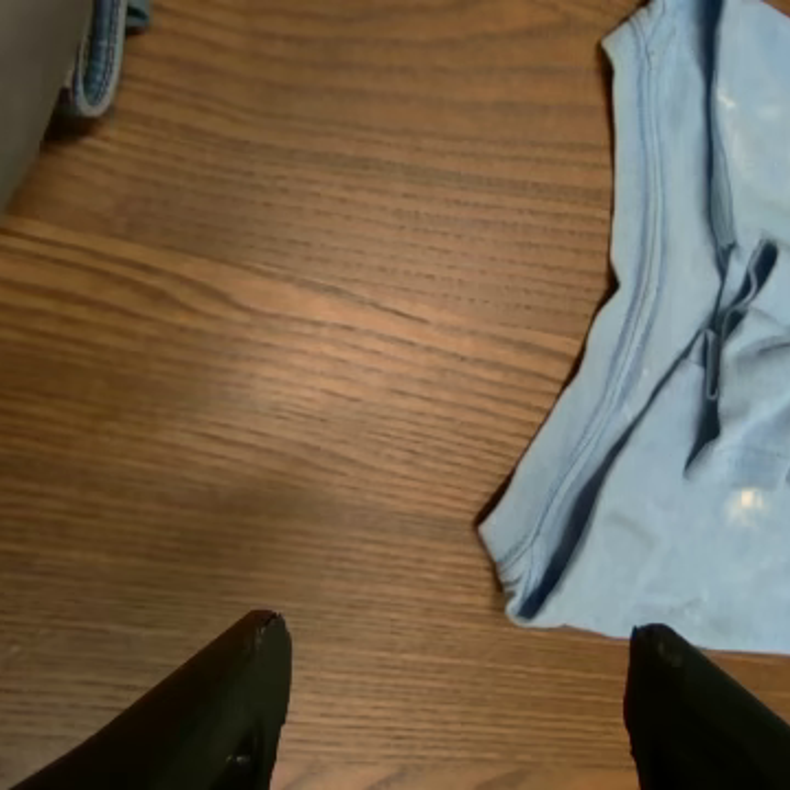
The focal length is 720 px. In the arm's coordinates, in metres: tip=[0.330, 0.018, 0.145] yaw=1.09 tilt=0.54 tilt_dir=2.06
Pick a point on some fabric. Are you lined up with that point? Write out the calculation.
Fabric: at (780, 492)
Spot straight below the gripper: (311, 488)
Offset right in the picture ≈ 0.197 m
Offset up in the picture ≈ -0.009 m
Picture right, in the arm's axes = (cos(yaw), sin(yaw)) = (cos(1.09), sin(1.09)) = (0.462, 0.887)
Picture up, in the arm's axes = (-sin(yaw), cos(yaw)) = (-0.887, 0.462)
Move = offset right · picture right + offset up · picture up = 0.197 · (0.462, 0.887) + (-0.009) · (-0.887, 0.462) = (0.099, 0.171) m
Target = tip + move = (0.330, 0.018) + (0.099, 0.171) = (0.429, 0.189) m
Length of the move = √(0.099² + 0.171²) = 0.198 m
Lined up (within 0.02 m)? 0.198 ≥ 0.02, so no
